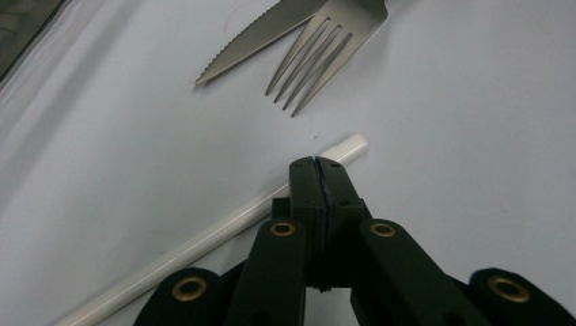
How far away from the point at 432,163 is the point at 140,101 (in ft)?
0.41

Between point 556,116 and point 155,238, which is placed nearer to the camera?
point 155,238

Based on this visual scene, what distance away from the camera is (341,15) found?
0.12 meters

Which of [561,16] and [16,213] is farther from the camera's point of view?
[561,16]

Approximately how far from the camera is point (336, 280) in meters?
0.07

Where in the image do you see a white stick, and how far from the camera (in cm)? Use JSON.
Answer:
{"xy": [204, 238], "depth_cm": 10.6}

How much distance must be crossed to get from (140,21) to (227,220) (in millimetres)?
108

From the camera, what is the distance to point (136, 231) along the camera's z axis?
0.11 metres

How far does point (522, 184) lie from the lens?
118 millimetres

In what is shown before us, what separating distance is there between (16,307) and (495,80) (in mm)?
209

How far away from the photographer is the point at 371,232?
0.220 feet

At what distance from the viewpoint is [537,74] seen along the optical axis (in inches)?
5.41

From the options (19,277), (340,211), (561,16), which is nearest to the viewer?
(340,211)

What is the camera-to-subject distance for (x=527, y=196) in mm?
116

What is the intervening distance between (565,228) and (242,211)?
4.86 inches

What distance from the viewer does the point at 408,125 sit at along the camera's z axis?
0.412ft

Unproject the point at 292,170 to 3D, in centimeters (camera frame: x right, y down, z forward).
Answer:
(0.2, 0.3, 9.2)

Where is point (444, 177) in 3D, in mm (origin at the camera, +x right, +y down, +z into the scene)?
(64, 6, 118)
